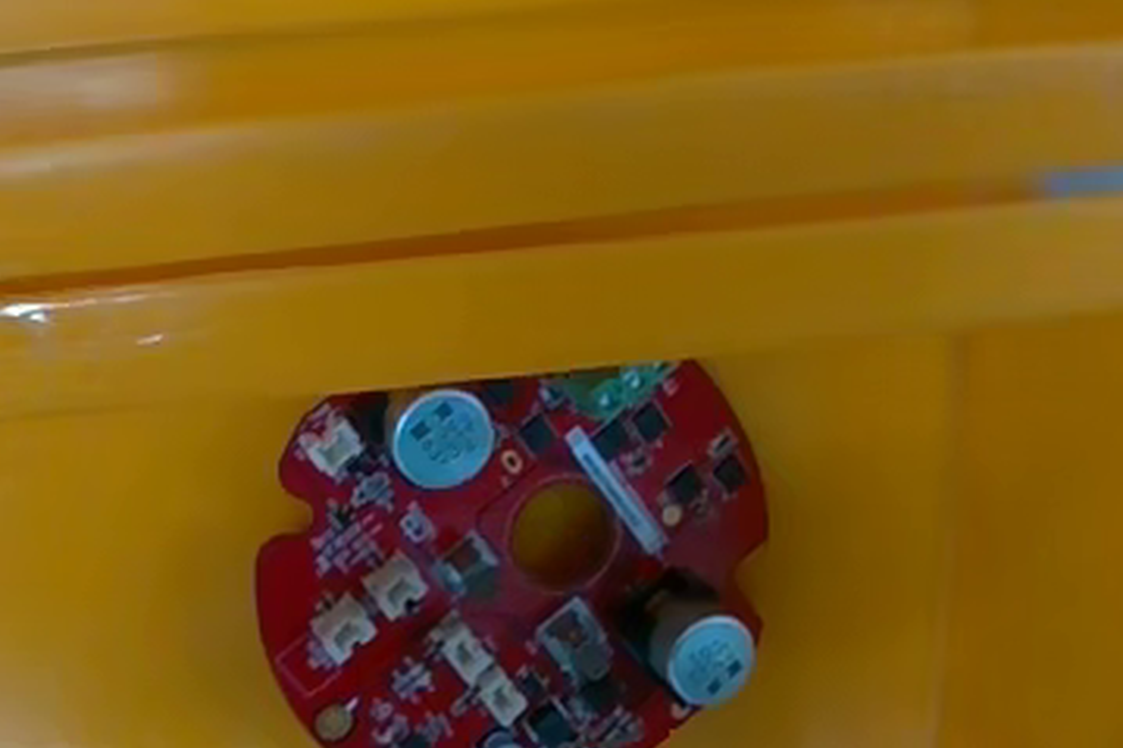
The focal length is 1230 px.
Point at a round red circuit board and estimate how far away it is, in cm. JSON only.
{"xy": [511, 593], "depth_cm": 21.0}
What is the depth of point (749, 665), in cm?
20.5
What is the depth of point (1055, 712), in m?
0.205
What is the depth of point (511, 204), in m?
0.137
